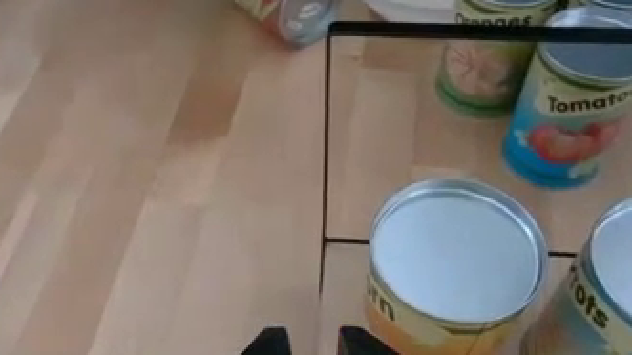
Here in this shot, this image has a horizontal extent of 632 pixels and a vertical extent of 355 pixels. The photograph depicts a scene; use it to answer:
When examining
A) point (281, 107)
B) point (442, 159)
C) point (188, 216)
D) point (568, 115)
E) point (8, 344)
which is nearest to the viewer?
point (8, 344)

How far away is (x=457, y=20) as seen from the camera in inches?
18.03

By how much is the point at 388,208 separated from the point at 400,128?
0.777ft

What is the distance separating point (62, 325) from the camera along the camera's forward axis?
0.376 metres

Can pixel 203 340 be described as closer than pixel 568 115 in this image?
Yes

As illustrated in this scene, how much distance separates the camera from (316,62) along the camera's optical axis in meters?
0.541

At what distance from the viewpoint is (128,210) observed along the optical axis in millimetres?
437

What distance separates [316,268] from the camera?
0.408 m

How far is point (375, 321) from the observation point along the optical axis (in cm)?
26.8

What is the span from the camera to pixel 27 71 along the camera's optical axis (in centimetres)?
53.7

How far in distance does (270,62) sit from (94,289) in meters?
0.250

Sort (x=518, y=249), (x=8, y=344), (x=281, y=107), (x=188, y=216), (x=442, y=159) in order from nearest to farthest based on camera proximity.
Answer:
(x=518, y=249) → (x=8, y=344) → (x=188, y=216) → (x=442, y=159) → (x=281, y=107)

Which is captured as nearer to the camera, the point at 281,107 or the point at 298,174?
the point at 298,174

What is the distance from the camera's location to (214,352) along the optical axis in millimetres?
366

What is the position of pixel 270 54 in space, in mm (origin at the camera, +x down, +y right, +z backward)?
(-105, -41, -547)

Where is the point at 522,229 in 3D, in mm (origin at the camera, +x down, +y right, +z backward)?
(22, 82, -256)

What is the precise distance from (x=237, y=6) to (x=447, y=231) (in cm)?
40.2

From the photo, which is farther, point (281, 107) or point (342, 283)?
point (281, 107)

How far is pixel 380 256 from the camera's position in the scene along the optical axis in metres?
0.246

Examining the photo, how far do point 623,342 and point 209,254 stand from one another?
10.09 inches

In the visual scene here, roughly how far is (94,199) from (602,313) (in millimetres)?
341

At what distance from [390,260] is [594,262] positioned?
0.253 feet

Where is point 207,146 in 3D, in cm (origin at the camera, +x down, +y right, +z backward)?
(-2.4, -8.5, -47.8)
